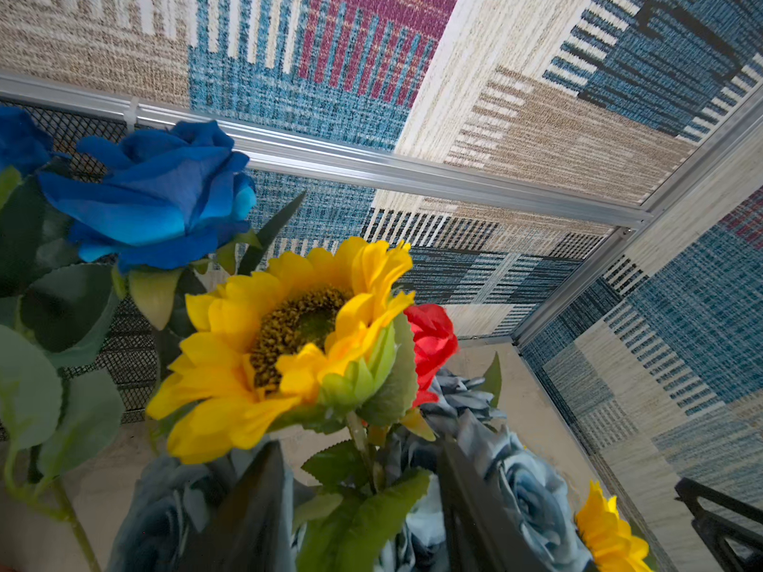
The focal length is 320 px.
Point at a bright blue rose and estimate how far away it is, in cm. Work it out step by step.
Position in the image: (170, 203)
Opposite edges: (138, 130), (160, 267)
Apparent size = sqrt((160 - 138)^2 + (267 - 130)^2) = 139 px
Physical size: about 4.7 cm
Depth = focal length * physical size / apparent size = 320 * 4.7 / 139 = 10.8 cm
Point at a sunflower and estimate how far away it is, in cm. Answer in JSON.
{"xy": [234, 366], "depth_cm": 9.5}
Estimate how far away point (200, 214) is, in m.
0.117
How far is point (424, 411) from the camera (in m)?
0.202
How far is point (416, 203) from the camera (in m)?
0.454
